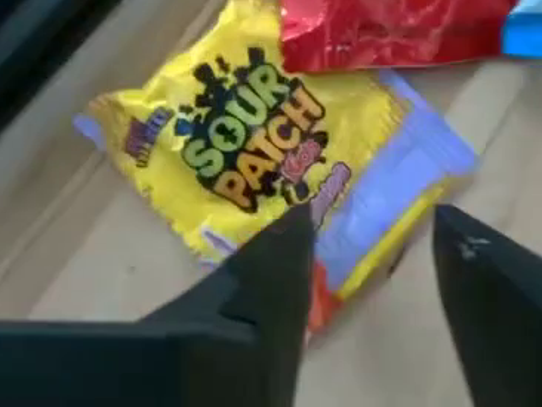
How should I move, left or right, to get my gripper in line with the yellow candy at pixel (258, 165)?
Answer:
left
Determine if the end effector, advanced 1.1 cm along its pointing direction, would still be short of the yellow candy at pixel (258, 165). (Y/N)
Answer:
Y
